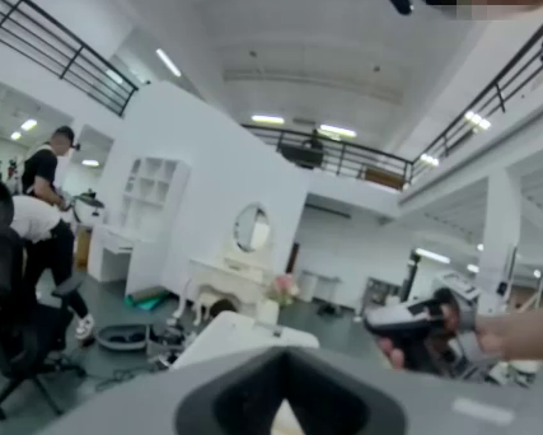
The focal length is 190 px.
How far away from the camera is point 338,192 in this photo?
3.44m

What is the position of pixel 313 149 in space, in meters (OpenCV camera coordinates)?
(0.884, -1.488, 4.069)

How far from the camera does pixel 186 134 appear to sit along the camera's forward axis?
108.33 inches

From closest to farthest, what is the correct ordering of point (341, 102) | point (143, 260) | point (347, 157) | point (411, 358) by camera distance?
point (411, 358) < point (143, 260) < point (347, 157) < point (341, 102)

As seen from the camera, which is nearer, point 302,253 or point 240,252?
point 240,252

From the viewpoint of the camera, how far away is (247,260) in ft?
7.23

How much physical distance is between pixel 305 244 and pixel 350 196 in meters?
1.73

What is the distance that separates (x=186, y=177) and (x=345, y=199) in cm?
265.7

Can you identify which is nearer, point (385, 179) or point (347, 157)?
point (385, 179)

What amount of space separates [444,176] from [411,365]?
2767mm

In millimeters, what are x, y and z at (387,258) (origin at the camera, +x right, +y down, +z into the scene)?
(2873, 950, 4193)

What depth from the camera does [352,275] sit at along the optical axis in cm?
427.2

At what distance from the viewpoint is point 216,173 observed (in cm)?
252.4

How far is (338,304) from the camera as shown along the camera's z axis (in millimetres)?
4196

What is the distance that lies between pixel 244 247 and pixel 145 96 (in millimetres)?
3588

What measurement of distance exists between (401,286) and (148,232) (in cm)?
542.3

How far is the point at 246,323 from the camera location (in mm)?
445

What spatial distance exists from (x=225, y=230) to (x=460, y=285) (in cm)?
232.0

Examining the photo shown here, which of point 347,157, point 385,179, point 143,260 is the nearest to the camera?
point 143,260

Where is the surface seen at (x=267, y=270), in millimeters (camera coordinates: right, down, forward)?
(-47, 601, 2125)

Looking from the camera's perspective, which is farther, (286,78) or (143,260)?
(286,78)

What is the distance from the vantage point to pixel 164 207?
2337mm

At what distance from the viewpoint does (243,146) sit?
2510 millimetres
